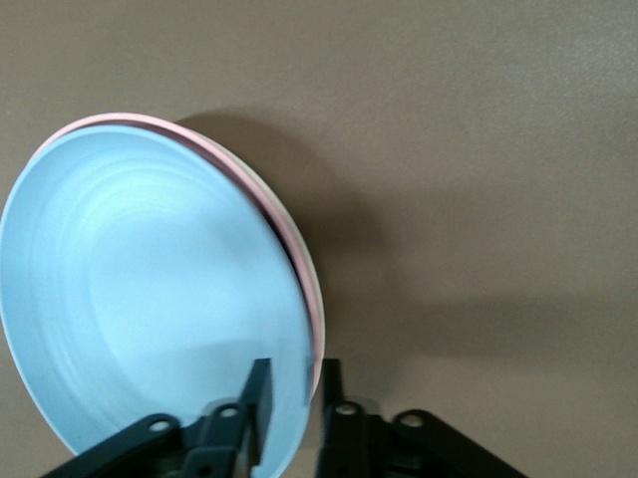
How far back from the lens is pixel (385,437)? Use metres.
Somewhere near 0.110 m.
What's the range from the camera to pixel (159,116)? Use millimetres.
Roughly 207 mm from the viewpoint.
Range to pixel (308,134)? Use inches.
Depth: 7.3 in.
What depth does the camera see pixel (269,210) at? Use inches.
6.7 in or so.
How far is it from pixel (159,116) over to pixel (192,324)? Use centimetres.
About 11.4 cm, straight-line.
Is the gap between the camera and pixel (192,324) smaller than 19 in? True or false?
True.
